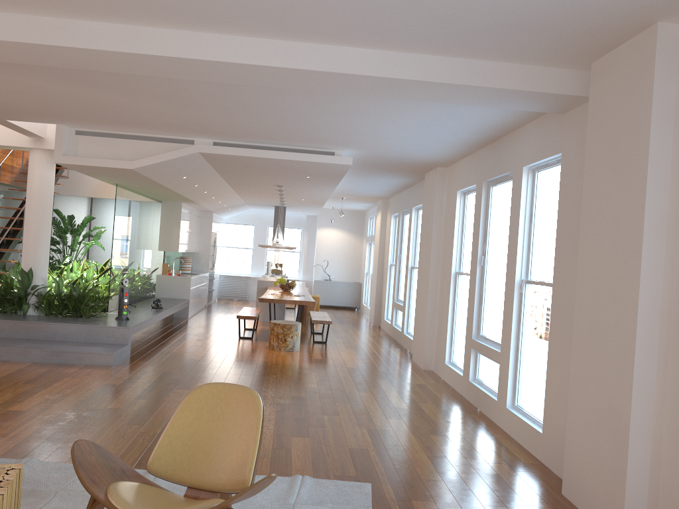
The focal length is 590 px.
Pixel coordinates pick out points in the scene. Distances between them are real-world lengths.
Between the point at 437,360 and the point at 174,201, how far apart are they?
6323 millimetres

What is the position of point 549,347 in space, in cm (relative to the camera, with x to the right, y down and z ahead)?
(158, 70, 442)

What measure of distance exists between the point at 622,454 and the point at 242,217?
14.4 meters

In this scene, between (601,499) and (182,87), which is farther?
(182,87)

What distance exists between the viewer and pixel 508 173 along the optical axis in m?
5.62

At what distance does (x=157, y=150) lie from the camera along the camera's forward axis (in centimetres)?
693

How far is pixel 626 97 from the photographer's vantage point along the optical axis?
3.37 metres

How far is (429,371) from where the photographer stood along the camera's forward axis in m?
7.74

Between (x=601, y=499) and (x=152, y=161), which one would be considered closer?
(x=601, y=499)

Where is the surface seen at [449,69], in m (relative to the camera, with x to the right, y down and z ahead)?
(0.72, -1.22, 3.88)

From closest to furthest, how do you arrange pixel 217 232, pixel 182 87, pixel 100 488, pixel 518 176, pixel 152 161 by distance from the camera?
pixel 100 488 → pixel 182 87 → pixel 518 176 → pixel 152 161 → pixel 217 232

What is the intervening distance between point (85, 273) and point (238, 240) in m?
7.84

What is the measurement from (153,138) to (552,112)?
15.1 ft

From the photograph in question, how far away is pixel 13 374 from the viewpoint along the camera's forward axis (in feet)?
19.7

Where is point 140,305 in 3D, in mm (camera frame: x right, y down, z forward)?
(-3321, 856, 9800)

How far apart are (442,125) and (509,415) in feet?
8.74

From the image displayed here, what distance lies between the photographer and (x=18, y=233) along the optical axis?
9334 millimetres

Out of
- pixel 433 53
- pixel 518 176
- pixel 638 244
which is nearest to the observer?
pixel 638 244

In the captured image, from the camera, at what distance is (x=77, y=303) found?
25.6 ft

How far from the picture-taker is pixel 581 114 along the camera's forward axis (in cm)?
417

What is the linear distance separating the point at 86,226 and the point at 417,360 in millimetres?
6748

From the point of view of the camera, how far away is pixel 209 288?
14.3 metres

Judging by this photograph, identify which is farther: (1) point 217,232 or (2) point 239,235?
(2) point 239,235
